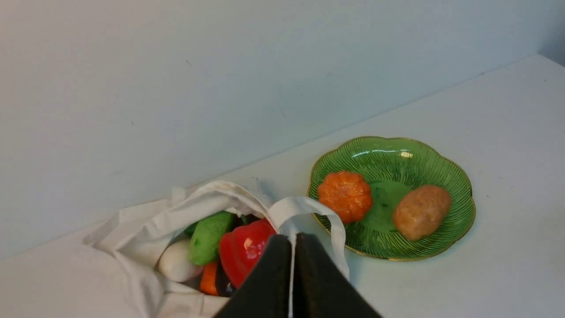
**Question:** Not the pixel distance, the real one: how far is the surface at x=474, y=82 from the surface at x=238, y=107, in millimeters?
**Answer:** 576 millimetres

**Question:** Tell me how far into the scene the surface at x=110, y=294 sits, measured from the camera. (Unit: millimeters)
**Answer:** 572 millimetres

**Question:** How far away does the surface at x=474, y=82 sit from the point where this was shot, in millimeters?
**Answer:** 908 millimetres

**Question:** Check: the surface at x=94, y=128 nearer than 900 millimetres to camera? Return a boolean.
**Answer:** true

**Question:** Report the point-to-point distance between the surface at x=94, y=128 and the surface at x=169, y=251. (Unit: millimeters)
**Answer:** 207 millimetres

